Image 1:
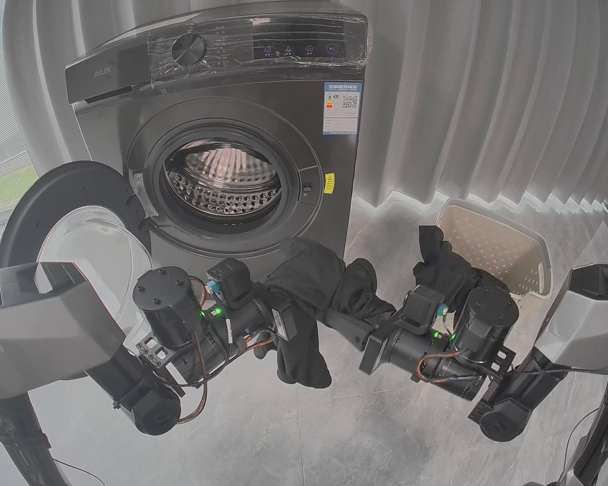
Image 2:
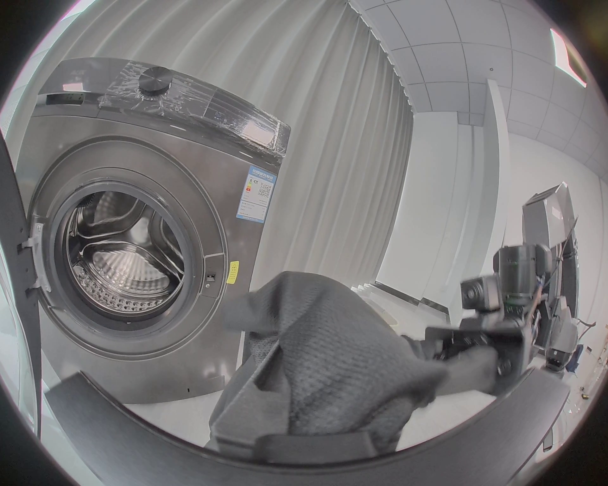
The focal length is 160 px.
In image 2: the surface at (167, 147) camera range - 19.7 cm.
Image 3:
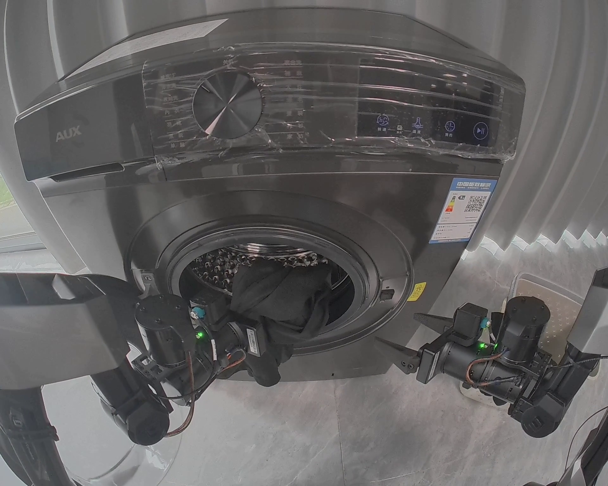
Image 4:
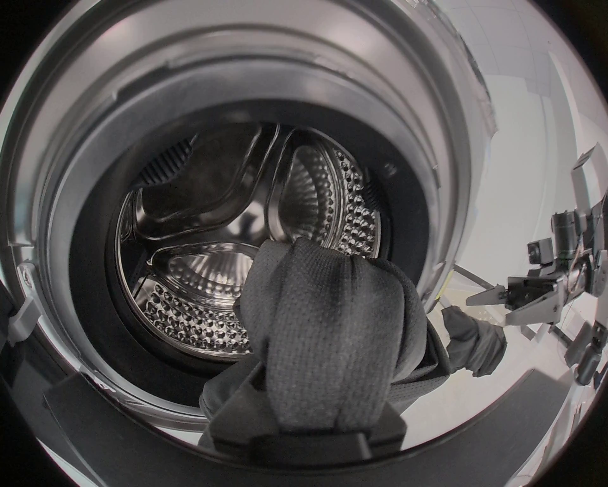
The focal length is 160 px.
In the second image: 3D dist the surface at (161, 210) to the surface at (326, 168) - 97.1 cm.
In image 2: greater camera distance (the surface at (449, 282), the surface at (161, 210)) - The surface at (449, 282).
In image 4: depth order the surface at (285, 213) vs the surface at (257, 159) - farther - The surface at (285, 213).
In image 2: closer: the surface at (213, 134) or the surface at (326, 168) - The surface at (213, 134).
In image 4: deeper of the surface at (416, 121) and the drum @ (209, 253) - The drum @ (209, 253).
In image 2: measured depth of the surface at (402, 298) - 201.1 cm.
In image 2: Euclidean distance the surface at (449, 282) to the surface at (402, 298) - 70.6 cm.
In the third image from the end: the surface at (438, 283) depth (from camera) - 181.9 cm.
